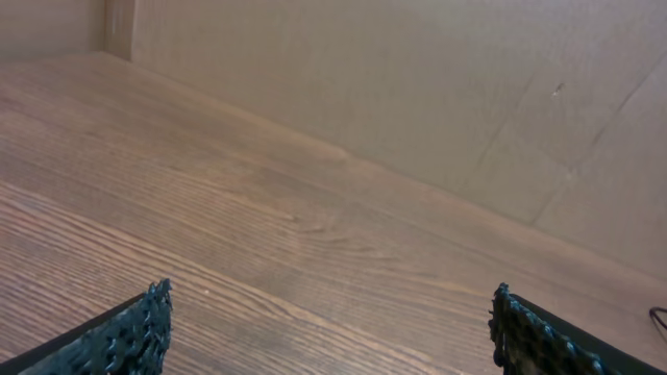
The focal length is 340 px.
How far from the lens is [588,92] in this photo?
1.712 ft

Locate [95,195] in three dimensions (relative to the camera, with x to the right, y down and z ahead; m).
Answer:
(-0.237, 0.007, 0.333)

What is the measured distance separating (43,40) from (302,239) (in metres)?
0.552

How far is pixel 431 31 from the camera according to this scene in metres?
0.529

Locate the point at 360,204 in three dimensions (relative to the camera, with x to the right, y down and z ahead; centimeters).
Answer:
(3.7, 2.4, 48.6)

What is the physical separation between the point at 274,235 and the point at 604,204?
580mm

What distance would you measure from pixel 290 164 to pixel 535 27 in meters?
0.420

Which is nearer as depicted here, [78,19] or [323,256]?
[323,256]

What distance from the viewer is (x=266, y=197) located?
16.70 inches

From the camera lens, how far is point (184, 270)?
0.294 metres

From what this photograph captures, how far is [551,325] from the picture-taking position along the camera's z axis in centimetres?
7.2

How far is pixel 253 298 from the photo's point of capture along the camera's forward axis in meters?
0.295

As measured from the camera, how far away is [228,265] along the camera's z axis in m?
0.316

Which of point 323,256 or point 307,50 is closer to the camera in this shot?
point 323,256

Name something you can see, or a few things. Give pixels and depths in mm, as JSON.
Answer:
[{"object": "brown cardboard wall", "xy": [417, 83], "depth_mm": 565}]

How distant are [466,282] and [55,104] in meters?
0.573

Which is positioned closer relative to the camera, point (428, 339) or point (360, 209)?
point (428, 339)

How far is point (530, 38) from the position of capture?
0.508 meters
